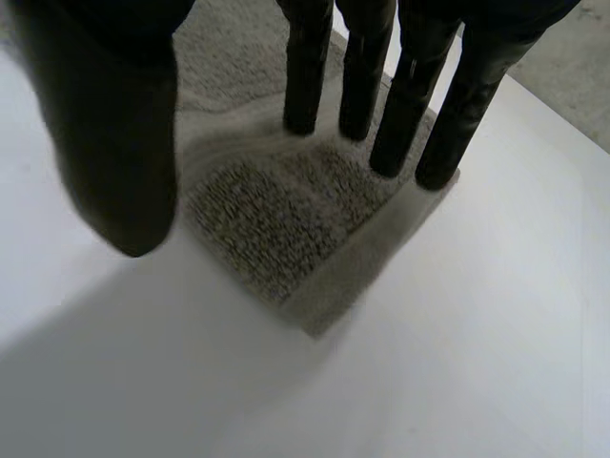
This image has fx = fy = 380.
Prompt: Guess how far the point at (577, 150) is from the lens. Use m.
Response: 0.479 meters or so.

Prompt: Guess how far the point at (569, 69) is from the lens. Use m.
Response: 0.516 meters or so.

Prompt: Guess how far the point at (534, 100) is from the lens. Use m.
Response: 0.525 meters or so.

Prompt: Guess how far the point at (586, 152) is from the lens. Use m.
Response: 0.488 meters or so.

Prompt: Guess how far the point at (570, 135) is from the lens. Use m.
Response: 0.502 meters or so.

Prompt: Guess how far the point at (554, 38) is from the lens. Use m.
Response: 0.509 meters or so.

